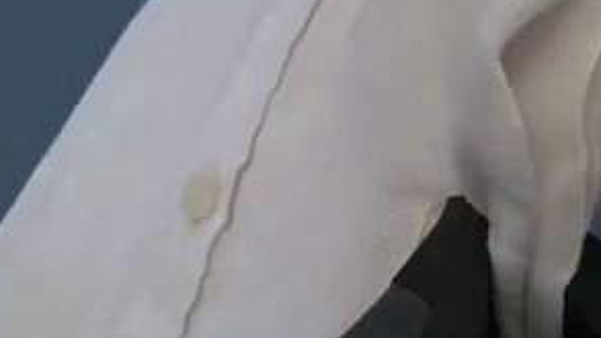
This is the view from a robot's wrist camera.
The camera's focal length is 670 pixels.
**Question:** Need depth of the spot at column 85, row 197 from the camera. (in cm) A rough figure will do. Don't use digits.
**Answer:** twenty-eight centimetres

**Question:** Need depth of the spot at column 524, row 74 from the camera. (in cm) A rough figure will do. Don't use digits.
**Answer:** nine centimetres

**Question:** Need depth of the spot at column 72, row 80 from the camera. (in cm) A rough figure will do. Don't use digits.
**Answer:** thirty-three centimetres

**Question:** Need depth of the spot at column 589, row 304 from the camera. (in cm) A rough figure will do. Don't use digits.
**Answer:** seven centimetres

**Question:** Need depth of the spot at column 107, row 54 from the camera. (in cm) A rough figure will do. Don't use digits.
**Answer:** thirty-three centimetres

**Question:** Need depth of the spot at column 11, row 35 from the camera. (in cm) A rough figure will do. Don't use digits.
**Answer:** thirty-four centimetres

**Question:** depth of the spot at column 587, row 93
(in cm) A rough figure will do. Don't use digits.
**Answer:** eight centimetres

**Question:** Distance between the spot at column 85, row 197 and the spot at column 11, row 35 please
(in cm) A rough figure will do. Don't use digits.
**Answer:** ten centimetres

